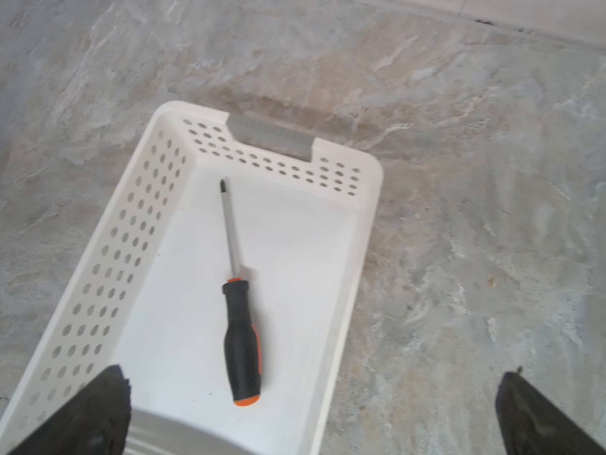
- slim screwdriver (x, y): (242, 345)
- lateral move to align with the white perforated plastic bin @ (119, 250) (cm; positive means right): -19.4
